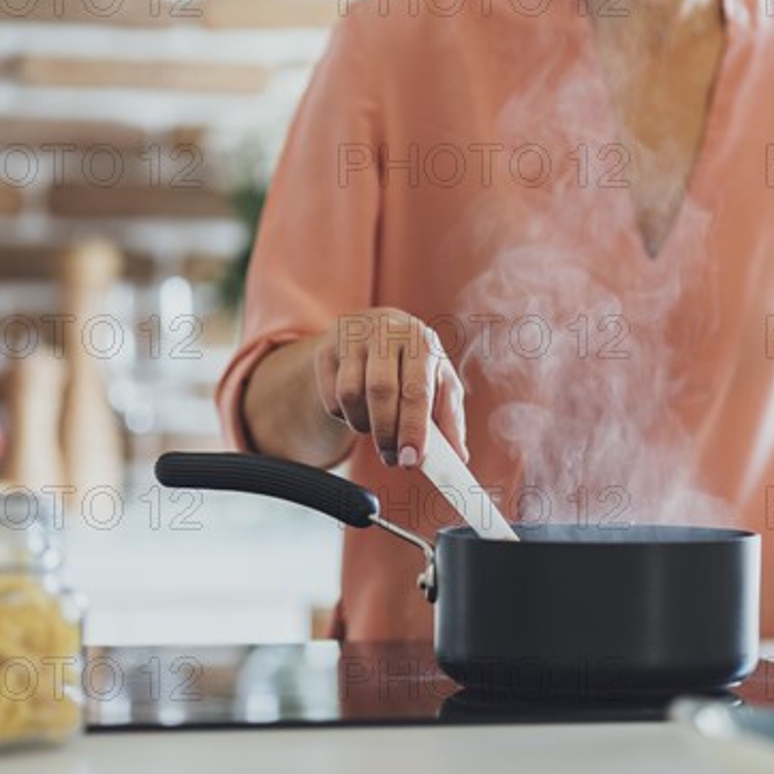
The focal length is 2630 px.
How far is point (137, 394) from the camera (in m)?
2.971
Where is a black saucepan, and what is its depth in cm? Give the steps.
Pixel: (550, 591)
Edges: (157, 475), (755, 646)
Apparent size = √((755 - 157)² + (646 - 475)²) = 622 px
True size ≈ 34.1 cm
Distance from the camera = focal length · true size / apparent size = 2630 · 34.1 / 622 = 144.2 cm
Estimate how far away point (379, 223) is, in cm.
198.8
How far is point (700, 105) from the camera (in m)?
2.022
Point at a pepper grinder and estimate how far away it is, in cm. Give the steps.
Pixel: (86, 368)
Edges: (90, 240), (90, 488)
Apparent size = 488 - 240 = 248 px
True size ≈ 27.5 cm
Distance from the camera = focal length · true size / apparent size = 2630 · 27.5 / 248 = 291.6 cm
